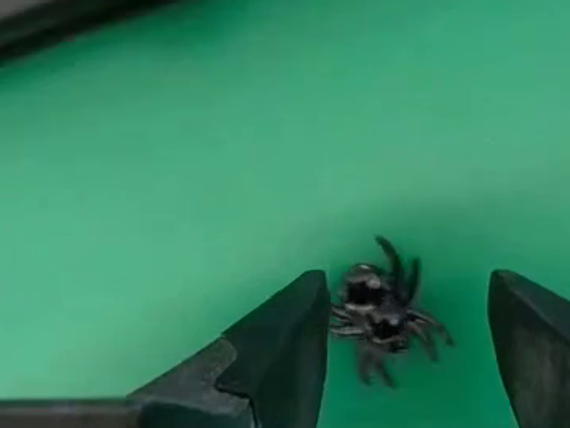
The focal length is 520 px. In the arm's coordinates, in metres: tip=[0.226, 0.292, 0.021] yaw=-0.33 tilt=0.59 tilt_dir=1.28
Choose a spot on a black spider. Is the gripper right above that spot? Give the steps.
Black spider: pixel (383, 315)
Where the gripper would land: (408, 295)
Gap right in the picture ≈ -0.005 m
Gap up in the picture ≈ -0.004 m
Picture right, in the arm's axes = (cos(yaw), sin(yaw)) = (cos(-0.33), sin(-0.33)) = (0.946, -0.324)
Picture up, in the arm's axes = (-sin(yaw), cos(yaw)) = (0.324, 0.946)
Move = gap right · picture right + gap up · picture up = -0.005 · (0.946, -0.324) + (-0.004) · (0.324, 0.946) = (-0.006, -0.002) m
Goal = tip + move = (0.226, 0.292) + (-0.006, -0.002) = (0.220, 0.290) m
Length of the move = √((-0.006)² + (-0.002)²) = 0.006 m
Lined up (within 0.02 m)? 0.006 < 0.02, so yes
